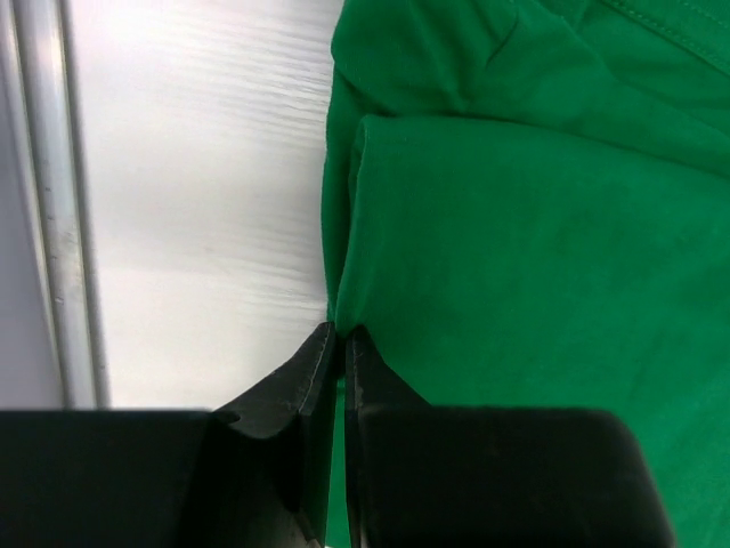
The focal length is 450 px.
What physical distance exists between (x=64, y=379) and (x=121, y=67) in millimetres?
140

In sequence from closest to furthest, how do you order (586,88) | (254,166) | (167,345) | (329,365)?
(329,365) < (586,88) < (254,166) < (167,345)

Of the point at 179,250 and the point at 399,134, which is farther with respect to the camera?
the point at 179,250

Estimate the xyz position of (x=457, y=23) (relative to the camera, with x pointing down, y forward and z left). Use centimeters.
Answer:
(-7.0, 12.1, -2.7)

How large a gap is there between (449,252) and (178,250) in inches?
3.98

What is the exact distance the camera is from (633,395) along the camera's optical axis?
0.579 feet

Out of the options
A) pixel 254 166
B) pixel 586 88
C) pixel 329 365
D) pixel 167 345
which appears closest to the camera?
pixel 329 365

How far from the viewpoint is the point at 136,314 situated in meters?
0.18

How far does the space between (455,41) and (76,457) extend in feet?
0.43

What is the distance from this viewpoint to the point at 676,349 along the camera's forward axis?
16.8 cm

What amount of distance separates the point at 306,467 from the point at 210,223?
0.13 m

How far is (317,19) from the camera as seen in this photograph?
13.6cm

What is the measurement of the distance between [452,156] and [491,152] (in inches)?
0.47

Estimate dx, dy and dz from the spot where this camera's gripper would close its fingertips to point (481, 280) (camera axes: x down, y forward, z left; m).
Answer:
(-0.017, 0.005, -0.048)

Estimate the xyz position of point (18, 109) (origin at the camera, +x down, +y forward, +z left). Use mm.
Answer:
(-60, 154, 119)

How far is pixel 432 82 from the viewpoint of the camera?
0.13 meters

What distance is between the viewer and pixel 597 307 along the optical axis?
16.0 cm

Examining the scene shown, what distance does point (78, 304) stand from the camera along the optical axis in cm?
18.4

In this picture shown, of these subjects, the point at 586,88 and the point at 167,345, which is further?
the point at 167,345

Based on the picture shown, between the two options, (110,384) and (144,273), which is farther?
(110,384)

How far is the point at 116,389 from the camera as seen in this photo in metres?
0.20

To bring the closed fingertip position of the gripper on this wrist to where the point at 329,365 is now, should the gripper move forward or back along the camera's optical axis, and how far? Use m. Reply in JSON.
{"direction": "back", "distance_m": 0.044}

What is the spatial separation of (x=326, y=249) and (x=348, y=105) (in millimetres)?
47

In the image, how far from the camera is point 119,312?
0.598 feet

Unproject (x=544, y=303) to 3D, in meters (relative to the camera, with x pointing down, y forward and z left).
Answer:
(0.008, 0.159, -0.066)

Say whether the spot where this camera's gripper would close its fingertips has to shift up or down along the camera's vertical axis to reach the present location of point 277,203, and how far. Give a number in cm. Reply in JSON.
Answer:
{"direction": "up", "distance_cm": 4.5}

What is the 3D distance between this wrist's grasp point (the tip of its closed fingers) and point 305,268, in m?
0.03
